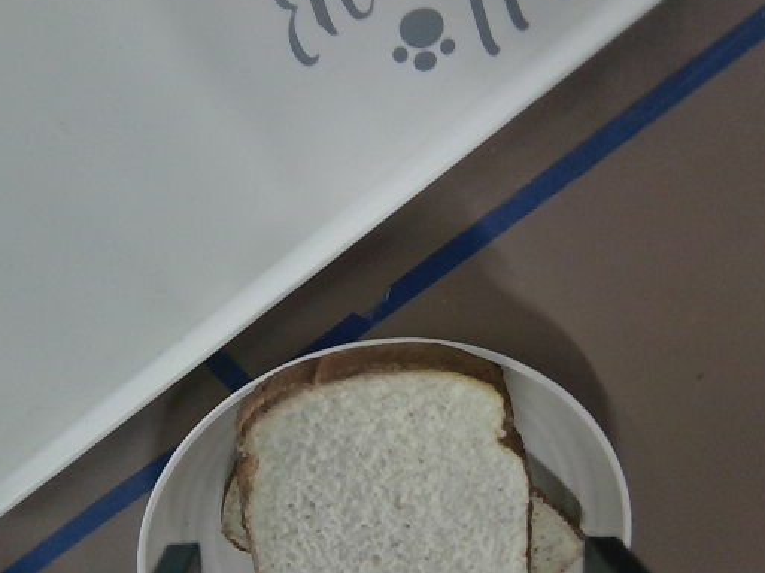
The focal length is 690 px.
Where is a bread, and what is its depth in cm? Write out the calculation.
Location: (385, 479)
Edges: (244, 508), (527, 478)
Span in pixels = √((527 - 244)² + (508 - 478)²) = 285 px
Physical span ≈ 10.2 cm
Distance from the camera = focal length · physical span / span in pixels = 690 · 10.2 / 285 = 24.7 cm
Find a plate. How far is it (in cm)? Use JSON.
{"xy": [570, 452], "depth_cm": 28.2}
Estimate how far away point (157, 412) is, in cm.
27.7
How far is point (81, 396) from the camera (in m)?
0.269
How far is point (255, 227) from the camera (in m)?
0.251
